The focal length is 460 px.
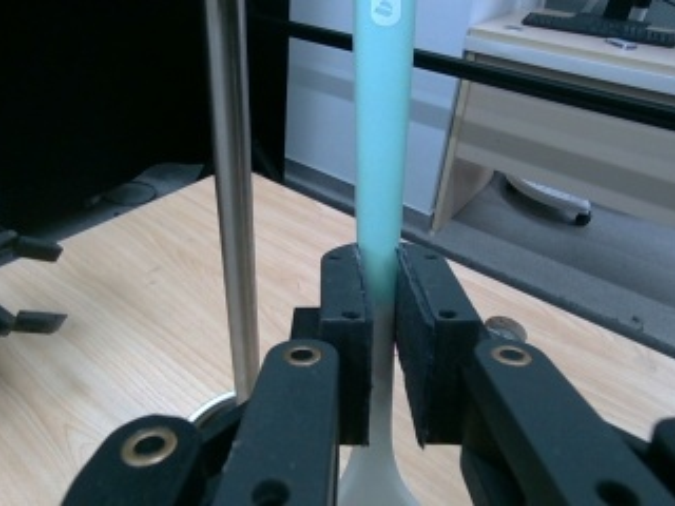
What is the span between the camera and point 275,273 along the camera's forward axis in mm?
607

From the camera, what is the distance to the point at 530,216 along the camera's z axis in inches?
77.54

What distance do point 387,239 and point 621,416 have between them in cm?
48.1

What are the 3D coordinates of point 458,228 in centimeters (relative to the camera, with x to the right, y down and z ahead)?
(49.0, -9.8, 185.0)

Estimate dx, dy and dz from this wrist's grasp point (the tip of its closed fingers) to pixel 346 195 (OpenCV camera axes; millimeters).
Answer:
(31, -244, 1769)

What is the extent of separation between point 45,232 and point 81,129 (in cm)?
36.1

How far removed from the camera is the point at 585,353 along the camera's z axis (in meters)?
0.52

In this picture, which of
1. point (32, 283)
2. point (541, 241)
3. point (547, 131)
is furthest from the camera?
point (541, 241)

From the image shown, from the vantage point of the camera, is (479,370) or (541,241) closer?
(479,370)

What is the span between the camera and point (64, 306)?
53.1cm

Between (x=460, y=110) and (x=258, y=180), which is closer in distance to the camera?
(x=258, y=180)

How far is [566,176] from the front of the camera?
1423 mm

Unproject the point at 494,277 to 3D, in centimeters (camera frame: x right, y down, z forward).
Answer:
(55.8, 8.6, 162.3)

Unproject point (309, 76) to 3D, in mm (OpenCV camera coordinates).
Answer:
(-108, -673, 1749)

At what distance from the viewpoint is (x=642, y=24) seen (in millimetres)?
1421

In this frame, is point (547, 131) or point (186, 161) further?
point (186, 161)

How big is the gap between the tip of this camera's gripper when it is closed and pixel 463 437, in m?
0.04

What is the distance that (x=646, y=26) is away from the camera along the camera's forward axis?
4.642ft

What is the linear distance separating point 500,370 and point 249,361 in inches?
10.52

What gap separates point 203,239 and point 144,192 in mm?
1234

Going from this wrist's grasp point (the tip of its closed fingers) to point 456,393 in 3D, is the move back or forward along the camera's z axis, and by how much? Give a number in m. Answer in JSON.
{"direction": "back", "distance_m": 0.034}

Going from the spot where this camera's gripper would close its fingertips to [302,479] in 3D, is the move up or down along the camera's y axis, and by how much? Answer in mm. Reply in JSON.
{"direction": "down", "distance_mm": 17}

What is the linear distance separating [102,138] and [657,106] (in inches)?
61.95

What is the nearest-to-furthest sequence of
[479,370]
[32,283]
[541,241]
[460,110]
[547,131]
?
[479,370]
[32,283]
[547,131]
[460,110]
[541,241]

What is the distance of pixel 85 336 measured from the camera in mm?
499

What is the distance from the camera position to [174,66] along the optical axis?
1.63 m

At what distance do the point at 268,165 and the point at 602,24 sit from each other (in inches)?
47.00
